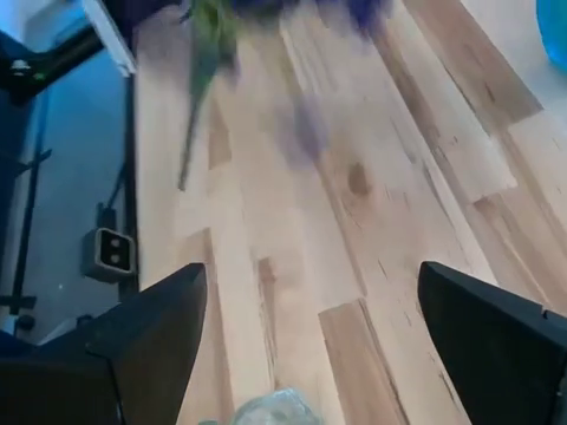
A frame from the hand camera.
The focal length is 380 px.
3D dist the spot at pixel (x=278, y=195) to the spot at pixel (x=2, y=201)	94.3 inches
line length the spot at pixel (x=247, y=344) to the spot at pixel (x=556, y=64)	13.5 inches
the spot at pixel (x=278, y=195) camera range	14.9 inches
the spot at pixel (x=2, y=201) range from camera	85.1 inches
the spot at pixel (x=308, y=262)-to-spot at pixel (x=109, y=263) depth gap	2.0 inches
